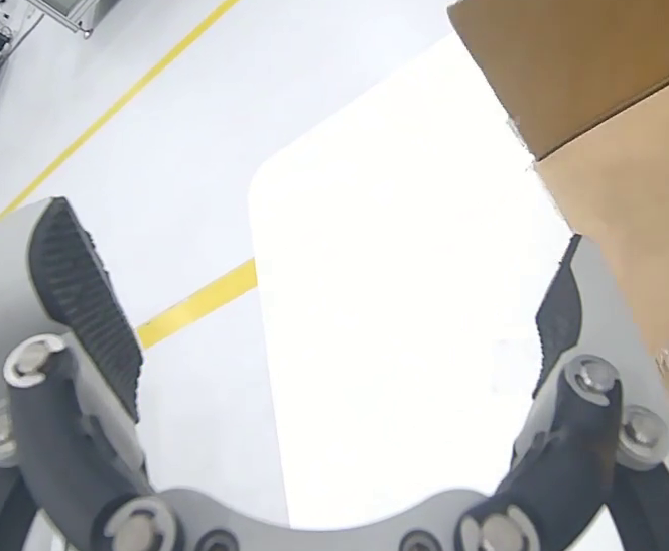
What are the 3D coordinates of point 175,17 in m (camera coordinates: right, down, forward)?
(-0.850, -1.372, 2.392)

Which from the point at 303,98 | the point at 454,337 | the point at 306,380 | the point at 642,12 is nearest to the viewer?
the point at 642,12

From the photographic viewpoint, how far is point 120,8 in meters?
2.913

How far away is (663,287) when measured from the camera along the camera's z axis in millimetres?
229

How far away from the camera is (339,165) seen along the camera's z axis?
59.6 cm

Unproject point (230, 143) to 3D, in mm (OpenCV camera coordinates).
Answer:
(-399, -503, 1792)

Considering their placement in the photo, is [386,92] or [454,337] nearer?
[454,337]

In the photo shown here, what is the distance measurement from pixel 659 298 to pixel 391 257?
0.306m

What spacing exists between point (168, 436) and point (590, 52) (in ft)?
5.180

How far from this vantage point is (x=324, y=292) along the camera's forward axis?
1.828 feet

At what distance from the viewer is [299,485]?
20.16 inches

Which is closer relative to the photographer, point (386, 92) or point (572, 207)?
point (572, 207)

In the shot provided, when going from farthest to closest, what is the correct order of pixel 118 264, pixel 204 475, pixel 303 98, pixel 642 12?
pixel 118 264 > pixel 303 98 > pixel 204 475 > pixel 642 12

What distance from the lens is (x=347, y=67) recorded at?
1.541 m

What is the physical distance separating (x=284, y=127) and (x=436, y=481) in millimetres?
1410

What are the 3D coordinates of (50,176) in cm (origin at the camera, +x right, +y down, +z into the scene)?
(-166.9, -57.2, 271.4)

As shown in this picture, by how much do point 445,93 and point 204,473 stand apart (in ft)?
4.162

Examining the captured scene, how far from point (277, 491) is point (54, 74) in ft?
11.275

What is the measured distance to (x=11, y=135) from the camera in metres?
3.433

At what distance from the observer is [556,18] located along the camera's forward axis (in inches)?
8.71

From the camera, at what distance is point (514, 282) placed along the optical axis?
0.439 metres

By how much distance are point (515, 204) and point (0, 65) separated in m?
5.600

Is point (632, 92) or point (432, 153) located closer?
point (632, 92)
